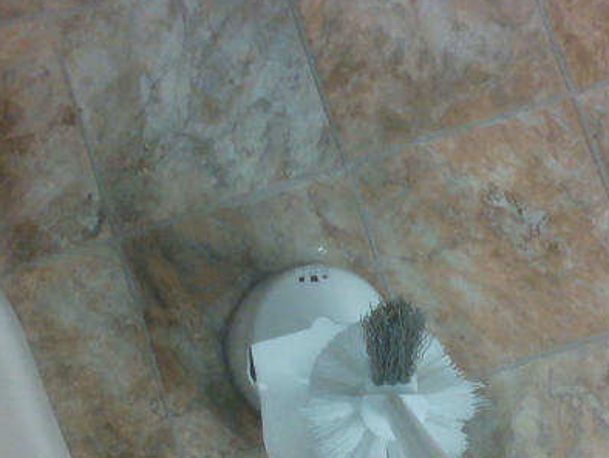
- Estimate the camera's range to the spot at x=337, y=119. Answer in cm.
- 79 centimeters
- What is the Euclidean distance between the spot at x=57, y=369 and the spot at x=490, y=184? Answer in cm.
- 38 centimeters
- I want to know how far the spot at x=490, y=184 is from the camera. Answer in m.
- 0.78 meters
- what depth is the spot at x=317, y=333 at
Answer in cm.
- 58 centimeters
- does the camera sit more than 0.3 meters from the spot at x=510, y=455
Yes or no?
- Yes
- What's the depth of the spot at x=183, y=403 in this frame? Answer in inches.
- 29 inches
